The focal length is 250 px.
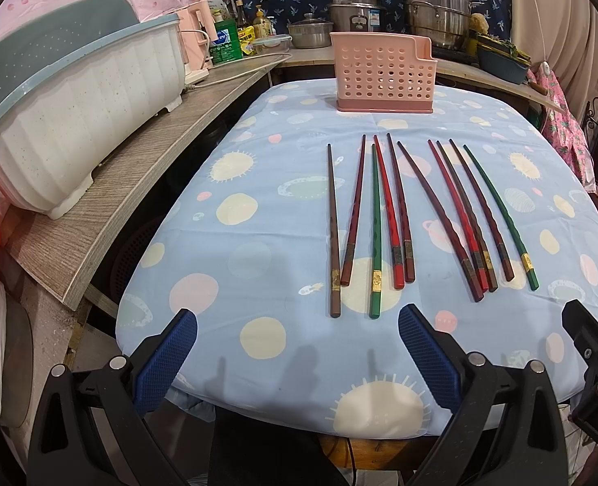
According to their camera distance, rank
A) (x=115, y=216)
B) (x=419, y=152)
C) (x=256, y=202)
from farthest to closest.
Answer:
1. (x=419, y=152)
2. (x=256, y=202)
3. (x=115, y=216)

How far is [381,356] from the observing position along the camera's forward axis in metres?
0.157

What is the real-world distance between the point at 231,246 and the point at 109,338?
240mm

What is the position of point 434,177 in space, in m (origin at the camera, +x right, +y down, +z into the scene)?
(0.163, -0.077, 0.261)

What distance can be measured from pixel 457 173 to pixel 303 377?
28.7 centimetres

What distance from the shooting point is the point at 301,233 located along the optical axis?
0.776ft

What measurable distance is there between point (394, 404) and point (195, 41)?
874mm

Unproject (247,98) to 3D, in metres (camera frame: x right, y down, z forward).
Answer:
(-0.133, -0.369, 0.556)

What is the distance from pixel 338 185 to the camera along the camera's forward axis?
0.893 ft

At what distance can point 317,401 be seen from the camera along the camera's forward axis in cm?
14.4

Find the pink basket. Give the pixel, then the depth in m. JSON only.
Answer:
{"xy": [383, 74], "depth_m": 0.331}

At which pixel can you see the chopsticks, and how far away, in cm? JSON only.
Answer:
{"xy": [392, 214], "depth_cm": 23.0}

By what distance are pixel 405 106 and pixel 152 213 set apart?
65.0 centimetres

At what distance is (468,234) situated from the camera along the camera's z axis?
0.202m

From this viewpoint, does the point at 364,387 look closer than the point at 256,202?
Yes

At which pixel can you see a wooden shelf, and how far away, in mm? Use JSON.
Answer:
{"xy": [131, 186], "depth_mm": 222}

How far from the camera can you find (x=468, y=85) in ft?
1.883

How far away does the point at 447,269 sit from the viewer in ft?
0.620

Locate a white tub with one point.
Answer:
(78,130)

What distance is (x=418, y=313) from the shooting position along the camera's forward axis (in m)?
0.098

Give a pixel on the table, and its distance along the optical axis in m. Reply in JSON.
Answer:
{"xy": [253, 394], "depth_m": 0.154}

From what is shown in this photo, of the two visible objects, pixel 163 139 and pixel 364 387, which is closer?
pixel 364 387
